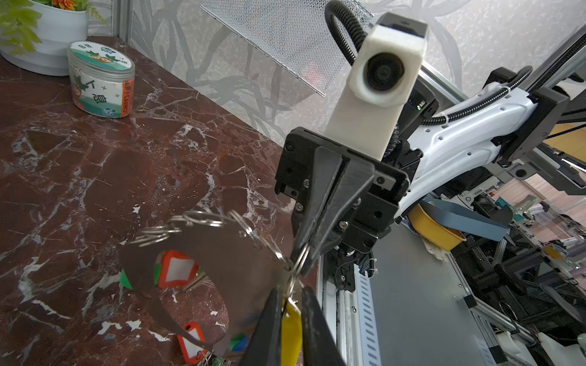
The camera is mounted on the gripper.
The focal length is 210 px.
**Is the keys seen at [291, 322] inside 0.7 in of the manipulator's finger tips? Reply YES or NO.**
YES.

